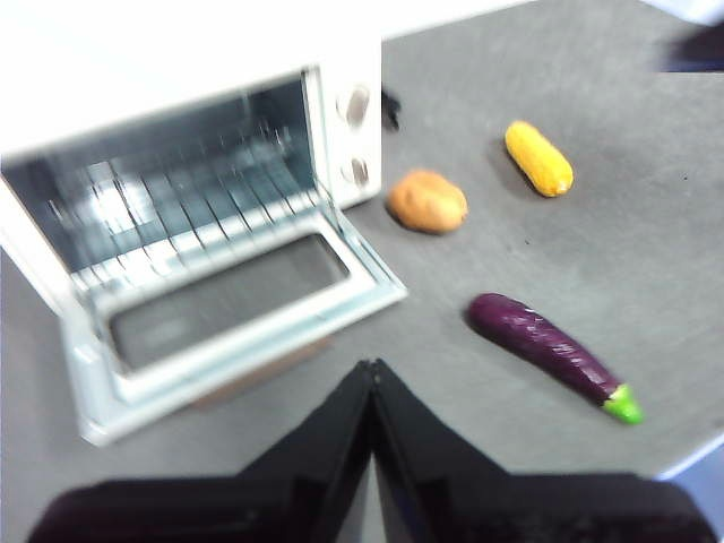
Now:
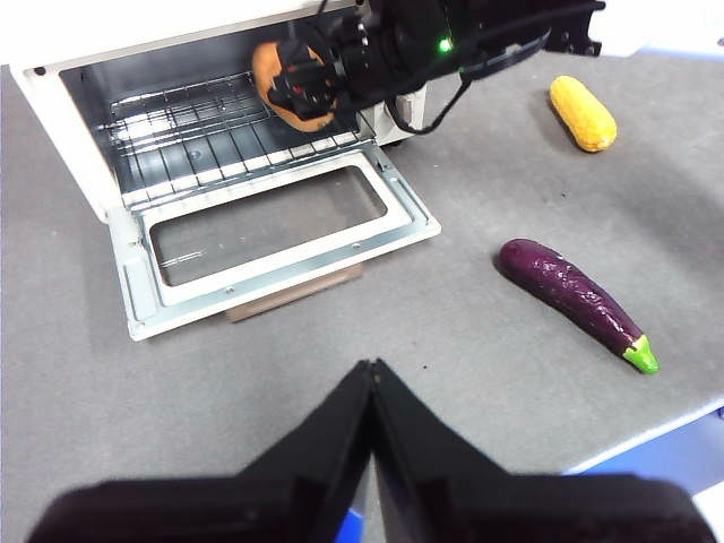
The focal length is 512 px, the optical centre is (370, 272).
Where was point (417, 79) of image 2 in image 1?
moved
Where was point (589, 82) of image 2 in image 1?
[543, 126]
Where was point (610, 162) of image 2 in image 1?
[570, 205]
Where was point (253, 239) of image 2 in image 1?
[217, 316]
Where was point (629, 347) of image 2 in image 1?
[607, 399]
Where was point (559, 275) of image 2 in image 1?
[529, 329]
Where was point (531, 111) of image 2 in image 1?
[488, 160]
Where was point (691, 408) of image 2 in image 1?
[679, 459]
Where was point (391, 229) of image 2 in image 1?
[358, 294]
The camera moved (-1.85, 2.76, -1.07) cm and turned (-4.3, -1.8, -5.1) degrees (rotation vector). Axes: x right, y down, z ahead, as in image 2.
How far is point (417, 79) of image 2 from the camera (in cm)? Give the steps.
Same point in image 1: it moved, so can't triangulate
Depth ≈ 37.9 cm
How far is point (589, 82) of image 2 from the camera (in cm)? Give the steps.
Same point in image 1: (543, 126)
Lens distortion: small
With the camera's turn undone = (543, 126) rotated by (4.3, 1.8, 5.1) degrees = (580, 99)
Parallax in y = 99 − 82 = 17 px
Pixels from centre = 99 − 272 = -173 px
Depth = (focal length × move down − pixels from centre × move ahead) ÷ parallax = (512 × 2.76 − (-173) × (-1.07)) ÷ 17 = (1413.12 − 185.11) ÷ 17 = 1228.01 ÷ 17 = 72.2 cm
